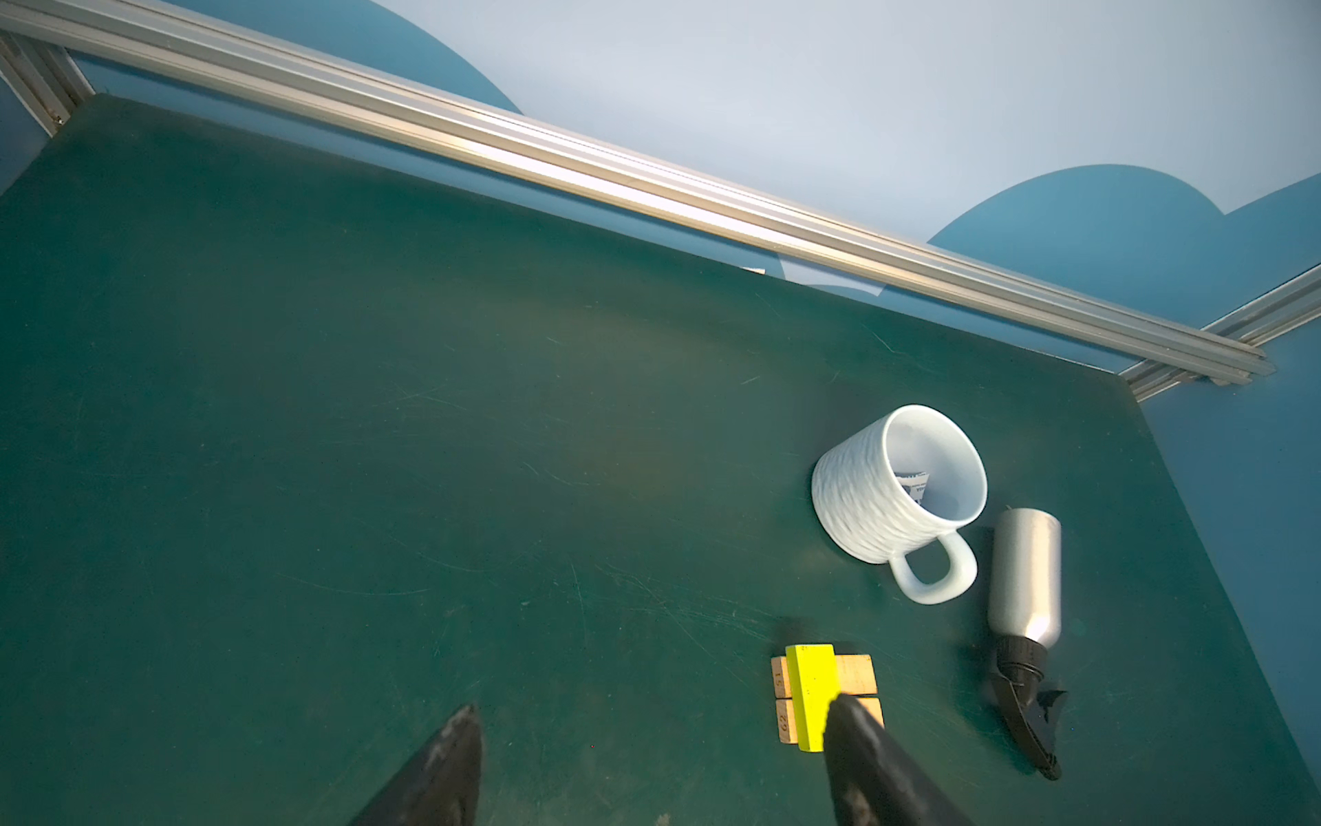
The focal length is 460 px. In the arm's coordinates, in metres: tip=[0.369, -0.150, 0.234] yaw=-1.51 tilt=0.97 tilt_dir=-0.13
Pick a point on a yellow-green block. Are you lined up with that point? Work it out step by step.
Yellow-green block: at (814, 675)
Going straight down, the gripper lands at: (548, 718)
Offset right in the image ~ 0.170 m
Offset up in the image ~ 0.023 m
Image right, in the arm's axes = (cos(yaw), sin(yaw)) = (cos(-1.51), sin(-1.51)) = (0.061, -0.998)
Image up, in the arm's axes = (-sin(yaw), cos(yaw)) = (0.998, 0.061)
Move = offset right * image right + offset up * image up = 0.170 * (0.061, -0.998) + 0.023 * (0.998, 0.061) = (0.033, -0.168) m
Goal = tip + move = (0.369, -0.150) + (0.033, -0.168) = (0.402, -0.318) m
Length of the move = sqrt(0.033**2 + (-0.168)**2) = 0.171 m
Lined up (within 0.02 m)? 0.171 >= 0.02, so no
